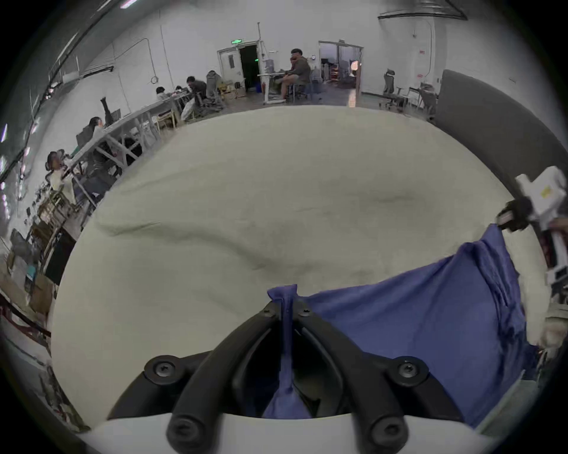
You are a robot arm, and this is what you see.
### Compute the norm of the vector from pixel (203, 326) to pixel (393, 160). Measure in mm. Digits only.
582

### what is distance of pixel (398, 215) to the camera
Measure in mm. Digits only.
274

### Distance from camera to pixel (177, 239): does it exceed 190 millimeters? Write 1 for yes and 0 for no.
1

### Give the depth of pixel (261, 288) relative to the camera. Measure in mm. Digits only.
213

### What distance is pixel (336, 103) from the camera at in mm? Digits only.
3256

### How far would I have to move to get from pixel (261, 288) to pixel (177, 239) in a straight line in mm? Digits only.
186

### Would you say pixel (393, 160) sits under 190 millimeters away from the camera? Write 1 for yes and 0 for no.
0

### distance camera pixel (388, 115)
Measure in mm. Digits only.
794

